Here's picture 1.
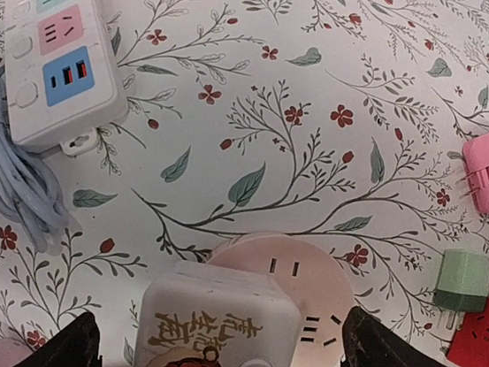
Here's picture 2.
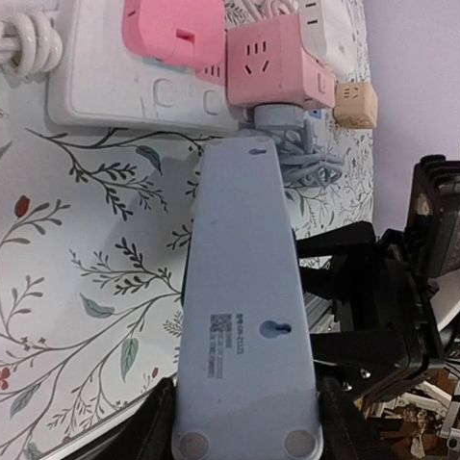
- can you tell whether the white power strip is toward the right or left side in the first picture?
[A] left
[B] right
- [A] left
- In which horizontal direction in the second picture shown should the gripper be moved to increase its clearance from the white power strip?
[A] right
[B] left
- [A] right
